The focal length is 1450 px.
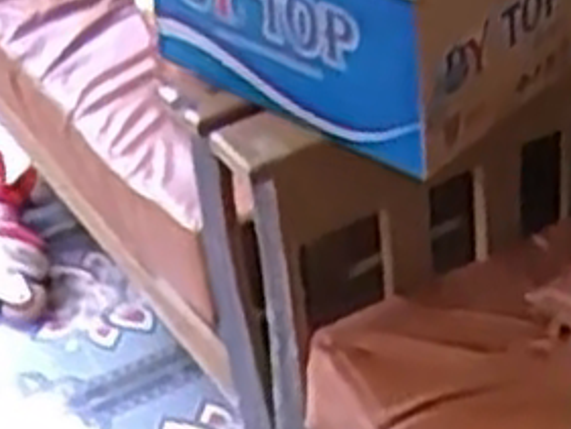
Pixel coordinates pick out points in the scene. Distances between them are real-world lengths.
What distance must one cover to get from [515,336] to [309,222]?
0.774 ft

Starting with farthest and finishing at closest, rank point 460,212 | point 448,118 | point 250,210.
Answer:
point 460,212, point 250,210, point 448,118

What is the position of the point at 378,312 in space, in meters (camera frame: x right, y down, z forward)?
(0.096, 0.100, 1.484)

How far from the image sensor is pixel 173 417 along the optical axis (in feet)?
6.642

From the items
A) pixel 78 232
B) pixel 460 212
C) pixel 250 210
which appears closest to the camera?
pixel 250 210

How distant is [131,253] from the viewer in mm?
1985

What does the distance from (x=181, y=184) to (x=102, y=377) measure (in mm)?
612

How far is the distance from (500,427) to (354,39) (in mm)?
384

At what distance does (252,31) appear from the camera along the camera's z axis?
1371mm

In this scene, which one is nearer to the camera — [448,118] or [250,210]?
[448,118]

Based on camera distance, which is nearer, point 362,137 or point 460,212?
point 362,137

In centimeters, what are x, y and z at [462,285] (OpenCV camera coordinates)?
(18.2, 7.3, 149.0)

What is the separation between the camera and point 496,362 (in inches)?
56.07

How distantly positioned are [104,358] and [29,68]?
461mm

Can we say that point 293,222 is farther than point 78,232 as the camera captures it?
No

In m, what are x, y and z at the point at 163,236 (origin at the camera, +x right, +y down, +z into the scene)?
(-0.149, 0.027, 1.778)

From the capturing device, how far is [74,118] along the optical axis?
1.989 metres

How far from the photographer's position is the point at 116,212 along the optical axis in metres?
1.924

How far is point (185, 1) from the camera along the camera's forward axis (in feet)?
4.745

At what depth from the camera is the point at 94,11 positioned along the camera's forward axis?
217.1cm

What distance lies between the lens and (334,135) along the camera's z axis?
1.346 m

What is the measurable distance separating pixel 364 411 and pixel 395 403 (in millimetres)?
32

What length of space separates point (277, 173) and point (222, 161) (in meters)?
0.065
